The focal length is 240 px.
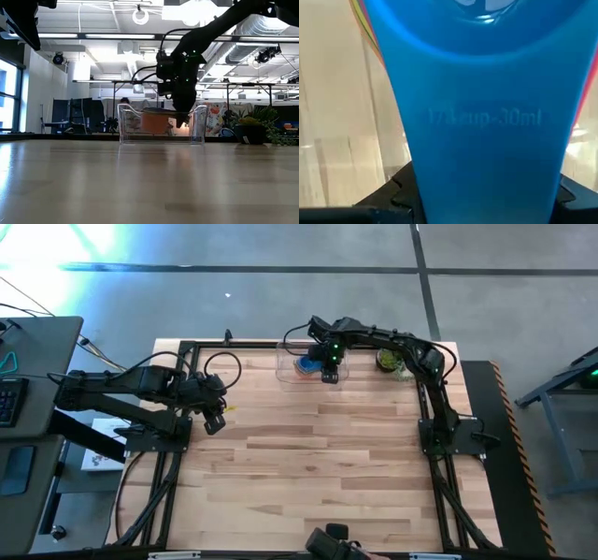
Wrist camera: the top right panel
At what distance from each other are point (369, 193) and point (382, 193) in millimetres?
115

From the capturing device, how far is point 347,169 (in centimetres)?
16.6

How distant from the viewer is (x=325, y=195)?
170 millimetres

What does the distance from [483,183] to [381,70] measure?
0.118m

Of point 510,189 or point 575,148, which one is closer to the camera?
point 510,189

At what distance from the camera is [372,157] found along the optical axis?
165 millimetres

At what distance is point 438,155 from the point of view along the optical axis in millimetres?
57

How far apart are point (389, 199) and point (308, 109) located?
131 mm

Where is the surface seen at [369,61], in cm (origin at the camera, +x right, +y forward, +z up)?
(-5.1, 15.7, 3.2)

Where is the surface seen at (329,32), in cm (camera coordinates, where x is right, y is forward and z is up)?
(-7.6, 15.5, 5.1)

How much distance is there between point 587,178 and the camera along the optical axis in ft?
0.522

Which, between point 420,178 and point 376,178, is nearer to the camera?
point 420,178

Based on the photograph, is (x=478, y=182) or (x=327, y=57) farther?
(x=327, y=57)

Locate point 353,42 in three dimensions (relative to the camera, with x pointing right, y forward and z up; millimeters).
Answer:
(-60, 155, 44)

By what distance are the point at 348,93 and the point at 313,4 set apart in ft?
0.196

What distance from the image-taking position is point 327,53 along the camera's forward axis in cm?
15.7

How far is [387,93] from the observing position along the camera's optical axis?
158 millimetres

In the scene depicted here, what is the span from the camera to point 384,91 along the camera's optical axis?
0.520 feet

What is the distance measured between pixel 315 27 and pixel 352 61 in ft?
0.106

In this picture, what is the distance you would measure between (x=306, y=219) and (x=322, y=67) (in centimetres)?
14.5

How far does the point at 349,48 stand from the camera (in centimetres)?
15.6
